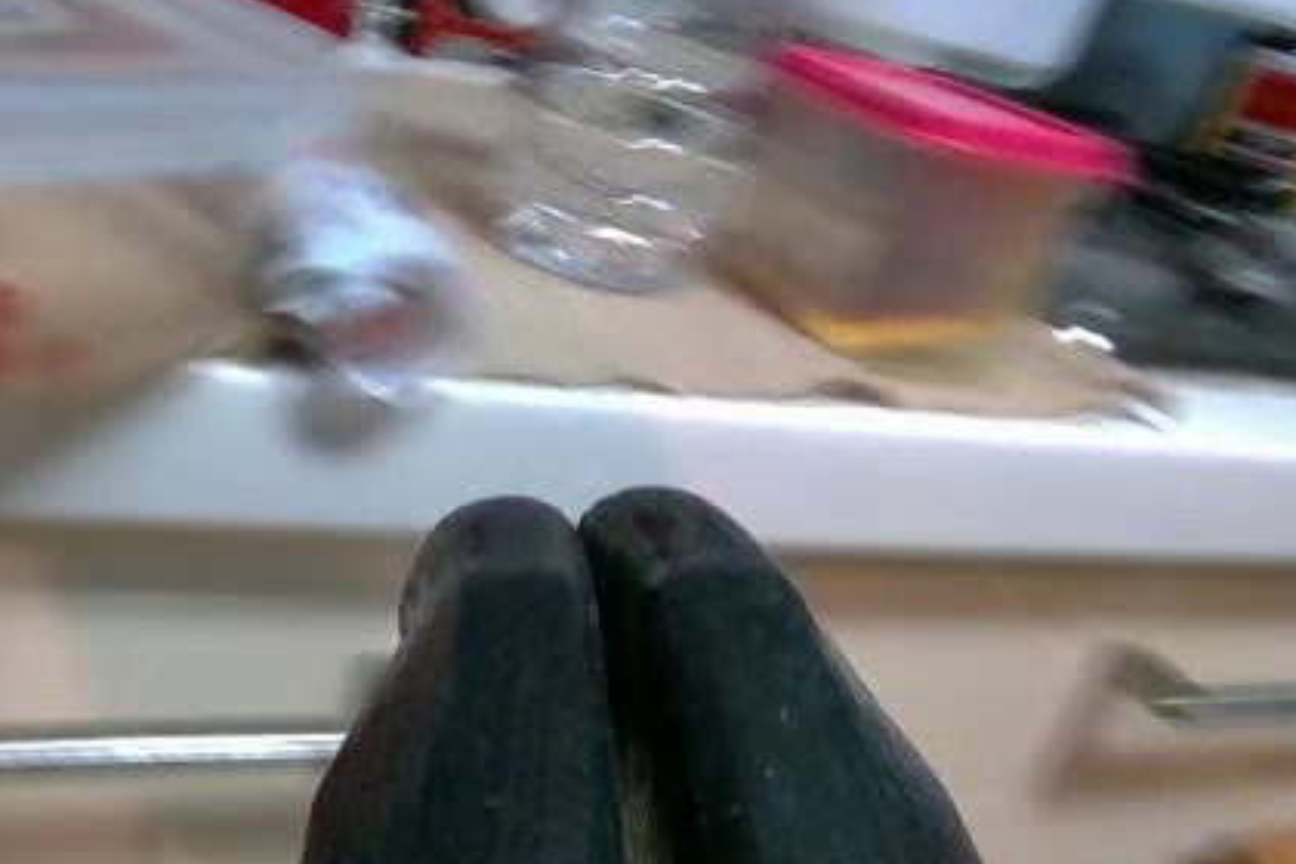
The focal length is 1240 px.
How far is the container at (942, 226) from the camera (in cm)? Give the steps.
Actual span ≈ 7.8 cm
Endpoints: (758, 178), (1054, 255)
Span in the image = √((1054 - 758)² + (255 - 178)²) = 306 px
Depth = focal length × actual span / span in the image = 1240 × 7.8 / 306 = 31.6 cm
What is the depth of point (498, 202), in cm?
33.8
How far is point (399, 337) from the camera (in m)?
0.25
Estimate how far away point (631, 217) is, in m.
0.33
